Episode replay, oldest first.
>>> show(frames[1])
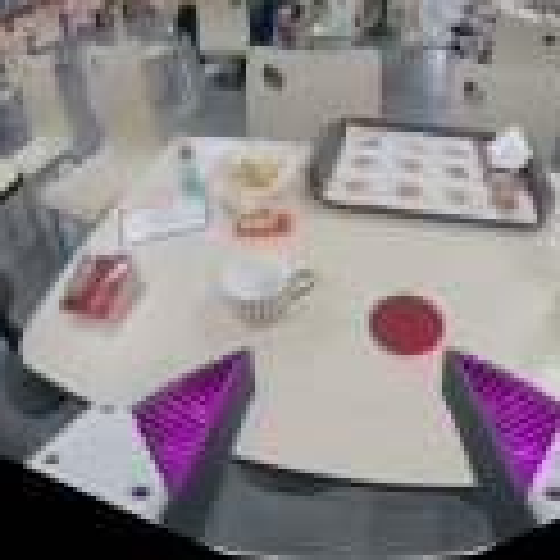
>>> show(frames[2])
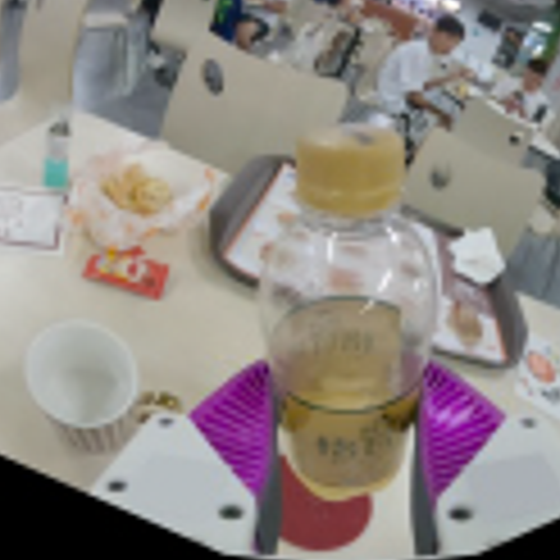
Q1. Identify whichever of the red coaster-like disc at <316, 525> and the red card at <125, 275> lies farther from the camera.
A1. It's the red card.

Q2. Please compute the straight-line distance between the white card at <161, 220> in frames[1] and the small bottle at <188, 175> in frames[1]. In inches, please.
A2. 3.6 inches or so.

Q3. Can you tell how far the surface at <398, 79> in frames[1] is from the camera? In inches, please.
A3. Estimated at 110.9 inches.

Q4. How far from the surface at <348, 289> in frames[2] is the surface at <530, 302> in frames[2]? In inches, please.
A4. That's roughly 24.4 inches.

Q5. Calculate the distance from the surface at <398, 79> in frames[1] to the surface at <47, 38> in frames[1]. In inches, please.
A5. 157.1 inches or so.

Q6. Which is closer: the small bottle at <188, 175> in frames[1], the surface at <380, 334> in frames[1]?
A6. The surface at <380, 334> in frames[1] is closer.

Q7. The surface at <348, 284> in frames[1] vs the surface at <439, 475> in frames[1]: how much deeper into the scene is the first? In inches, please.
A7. 7.0 inches, approximately.

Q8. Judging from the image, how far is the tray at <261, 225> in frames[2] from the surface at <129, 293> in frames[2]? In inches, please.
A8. Best guess: 8.0 inches.

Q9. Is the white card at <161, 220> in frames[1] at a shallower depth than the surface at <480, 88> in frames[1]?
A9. yes

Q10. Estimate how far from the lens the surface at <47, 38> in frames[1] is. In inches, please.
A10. Depth: 133.2 inches.

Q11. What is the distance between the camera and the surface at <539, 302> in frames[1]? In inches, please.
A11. 17.7 inches from the camera.

